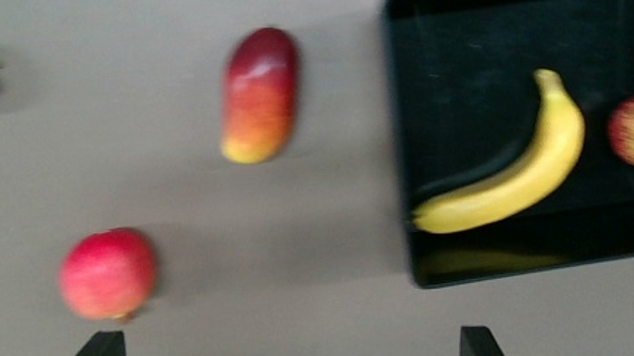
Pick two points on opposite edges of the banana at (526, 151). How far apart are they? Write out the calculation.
Physical size ≈ 16.0 cm
Endpoints: (457, 231), (572, 100)
Size in pixels = √((572 - 457)² + (231 - 100)²) = 174 px
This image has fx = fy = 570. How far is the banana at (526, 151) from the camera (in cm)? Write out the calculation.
Depth = focal length · physical size / size in pixels = 570 · 16.0 / 174 = 52.4 cm
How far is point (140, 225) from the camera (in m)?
0.541
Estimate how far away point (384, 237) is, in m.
0.560
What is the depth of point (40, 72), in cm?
50.8
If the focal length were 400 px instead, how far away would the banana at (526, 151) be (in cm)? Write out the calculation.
Depth = focal length · physical size / size in pixels = 400 · 16.0 / 174 = 36.8 cm
